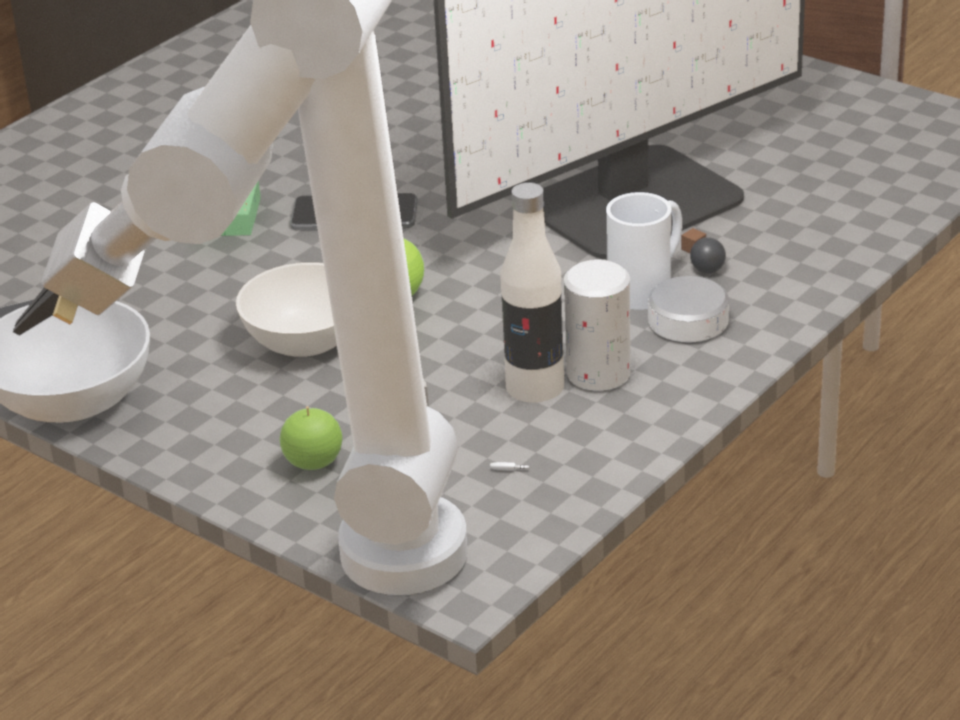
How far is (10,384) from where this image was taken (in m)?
2.244

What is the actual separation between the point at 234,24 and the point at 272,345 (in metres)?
0.848

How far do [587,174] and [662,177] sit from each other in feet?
0.291

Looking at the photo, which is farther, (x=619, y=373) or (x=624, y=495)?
(x=619, y=373)

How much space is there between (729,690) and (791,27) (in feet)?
3.467

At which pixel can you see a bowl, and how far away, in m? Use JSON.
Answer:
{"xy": [289, 310], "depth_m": 2.344}

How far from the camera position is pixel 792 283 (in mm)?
2364

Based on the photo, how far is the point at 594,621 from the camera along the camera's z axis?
10.756ft

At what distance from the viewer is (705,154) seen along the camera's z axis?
8.557 feet

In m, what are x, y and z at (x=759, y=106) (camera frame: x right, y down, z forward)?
(0.349, -0.316, 2.702)

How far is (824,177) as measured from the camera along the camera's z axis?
2.550 meters

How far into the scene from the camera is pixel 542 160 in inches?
94.35

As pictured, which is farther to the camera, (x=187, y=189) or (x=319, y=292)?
(x=319, y=292)

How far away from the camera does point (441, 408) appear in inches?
86.70

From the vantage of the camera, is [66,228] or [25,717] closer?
[66,228]

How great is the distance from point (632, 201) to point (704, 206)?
181mm

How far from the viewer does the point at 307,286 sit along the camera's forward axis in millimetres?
2348

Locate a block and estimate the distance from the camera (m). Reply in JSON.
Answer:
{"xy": [691, 239], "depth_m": 2.411}

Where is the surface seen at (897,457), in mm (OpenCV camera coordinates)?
(690, 161, 3578)
